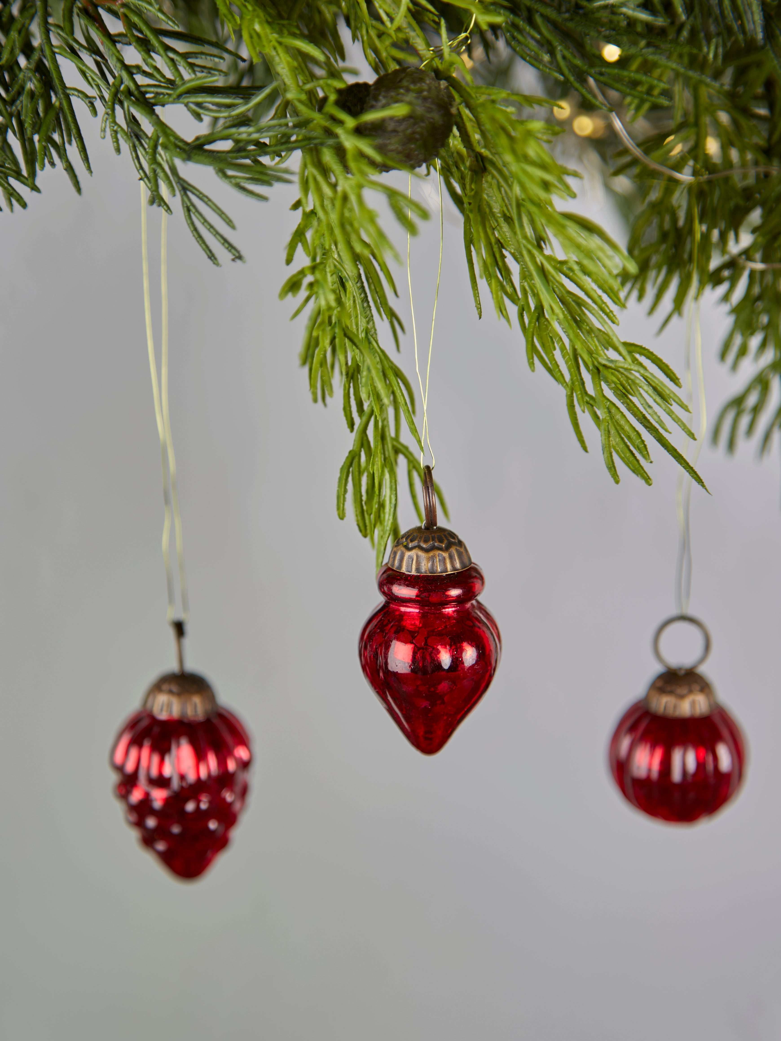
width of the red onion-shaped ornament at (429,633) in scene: 2.6 cm
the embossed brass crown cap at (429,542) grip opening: 1.3 cm
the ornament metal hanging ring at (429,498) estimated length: 1.2 cm
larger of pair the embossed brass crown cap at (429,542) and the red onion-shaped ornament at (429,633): The red onion-shaped ornament
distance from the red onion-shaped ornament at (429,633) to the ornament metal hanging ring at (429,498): 2.8 cm
